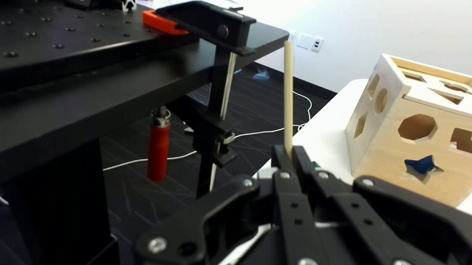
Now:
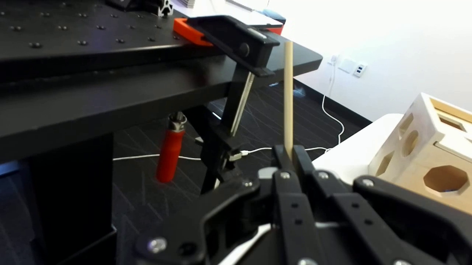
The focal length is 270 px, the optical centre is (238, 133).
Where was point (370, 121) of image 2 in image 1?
[335, 92]
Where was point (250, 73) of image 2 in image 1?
[232, 53]
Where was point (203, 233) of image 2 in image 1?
on the gripper
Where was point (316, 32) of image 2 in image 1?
[270, 13]
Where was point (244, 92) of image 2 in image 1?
[228, 74]
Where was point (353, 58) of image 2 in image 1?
[308, 34]
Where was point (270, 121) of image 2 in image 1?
[240, 108]
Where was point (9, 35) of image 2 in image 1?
out of view
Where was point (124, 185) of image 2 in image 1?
[106, 198]
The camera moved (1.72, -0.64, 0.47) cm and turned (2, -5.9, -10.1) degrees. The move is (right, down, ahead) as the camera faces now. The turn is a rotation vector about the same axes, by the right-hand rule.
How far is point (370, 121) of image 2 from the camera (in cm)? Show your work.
Match in image 1: (335, 92)
Lens distortion: small
Corrected for the turn = (335, 92) rotated by (-2, 5.9, 10.1) degrees = (372, 121)
Disparity in x = 372 - 370 = 2 px, too small to triangulate
Depth by eye: about 280.4 cm
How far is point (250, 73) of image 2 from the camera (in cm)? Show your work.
Match in image 1: (232, 53)
Lens distortion: small
Corrected for the turn = (232, 53) rotated by (-2, 5.9, 10.1) degrees = (273, 65)
Disparity in x = 273 - 250 = 23 px
Pixels from centre = 273 - 238 = 35 px
Depth = (focal length * move right - pixels from centre * move ahead) / disparity = (270 * 1.72 - 35 * 0.47) / 23 = (464.4 - 16.45) / 23 = 447.95 / 23 = 19.5 cm
